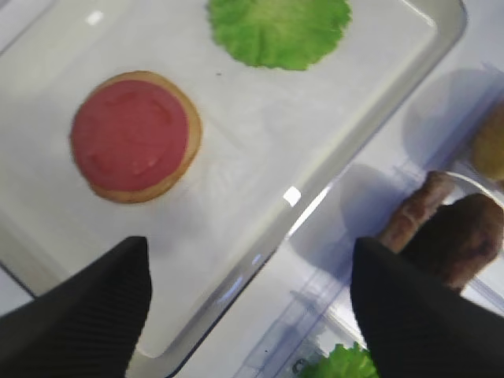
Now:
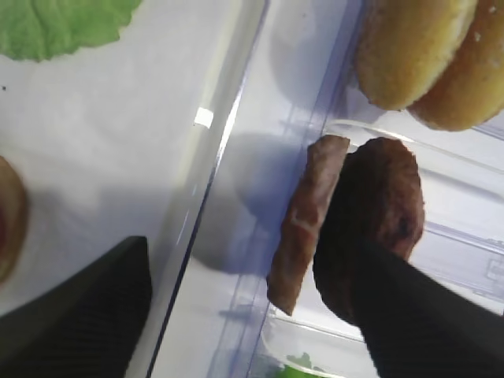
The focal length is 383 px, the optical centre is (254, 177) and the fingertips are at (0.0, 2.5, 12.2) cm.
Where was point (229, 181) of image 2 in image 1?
[338, 195]
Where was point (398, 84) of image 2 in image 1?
out of view
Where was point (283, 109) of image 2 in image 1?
[399, 158]
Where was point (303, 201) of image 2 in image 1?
[415, 201]
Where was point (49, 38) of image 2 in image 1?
[261, 54]
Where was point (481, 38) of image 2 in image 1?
out of view
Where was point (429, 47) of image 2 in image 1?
out of view
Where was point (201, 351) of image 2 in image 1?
[265, 315]
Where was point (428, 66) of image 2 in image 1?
out of view
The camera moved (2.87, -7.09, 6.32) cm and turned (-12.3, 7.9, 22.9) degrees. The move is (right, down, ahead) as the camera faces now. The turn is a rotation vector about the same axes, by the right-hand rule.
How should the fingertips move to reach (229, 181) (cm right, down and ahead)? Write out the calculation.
In image 1: (338, 195)
Lens distortion: small
Without the rotation = (338, 195) rotated by (12.3, -7.9, -22.9) degrees = (270, 91)
Disparity in y = 91 - 181 = -90 px
Pixels from centre = 91 - 177 = -86 px
Depth = (focal length × move down - pixels from centre × move ahead) / disparity = (383 × (-7.09) - (-86) × 6.32) / (-90) = (-2715.47 - (-543.52)) / (-90) = -2171.95 / (-90) = 24.1 cm
Right of the camera = (x - centre x) × depth / focal length = (229 - 254) × 24.1 / 383 = -1.6 cm
Down from the camera = (y - centre y) × depth / focal length = (181 - 177) × 24.1 / 383 = 0.3 cm
Offset = (right, down, depth) - fingertips = (-1.6, 0.3, 24.1) - (0.0, 2.5, 12.2) = (-1.6, -2.2, 11.9) cm
Would the fingertips close on that exact spot? no
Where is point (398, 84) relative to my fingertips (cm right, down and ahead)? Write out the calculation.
In image 1: out of view, so can't triangulate
Estimated depth ≈ 17.5 cm
Right of the camera = (x - centre x) × depth / focal length = (398 - 254) × 17.5 / 383 = 6.6 cm
Down from the camera = (y - centre y) × depth / focal length = (84 - 177) × 17.5 / 383 = -4.2 cm
Offset = (right, down, depth) - fingertips = (6.6, -4.2, 17.5) - (0.0, 2.5, 12.2) = (6.6, -6.7, 5.3) cm
Would the fingertips close on that exact spot? no
